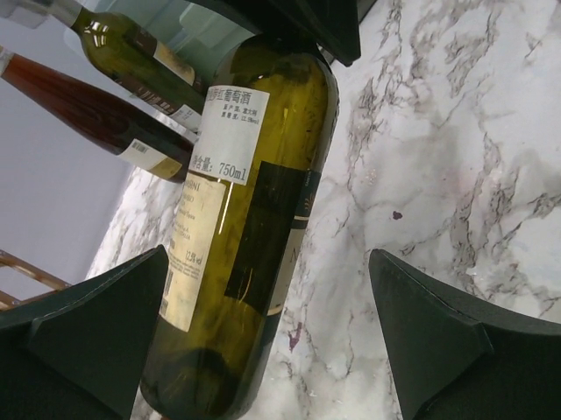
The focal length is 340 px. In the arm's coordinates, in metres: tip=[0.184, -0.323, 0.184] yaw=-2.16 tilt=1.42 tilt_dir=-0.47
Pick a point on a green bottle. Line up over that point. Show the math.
Green bottle: at (119, 48)
Spot straight below the gripper: (410, 321)
Gap right in the image ≈ -0.214 m
Gap up in the image ≈ 0.307 m
Image right, in the arm's axes = (cos(yaw), sin(yaw)) = (cos(-2.16), sin(-2.16)) = (-0.556, -0.831)
Image up, in the arm's axes = (-sin(yaw), cos(yaw)) = (0.831, -0.556)
Move = gap right × image right + gap up × image up = -0.214 × (-0.556, -0.831) + 0.307 × (0.831, -0.556) = (0.374, 0.007) m
Goal = tip + move = (0.184, -0.323) + (0.374, 0.007) = (0.558, -0.316) m
Distance to move = √(0.374² + 0.007²) = 0.374 m
Lined up before moving (within 0.02 m)? 0.374 ≥ 0.02, so no
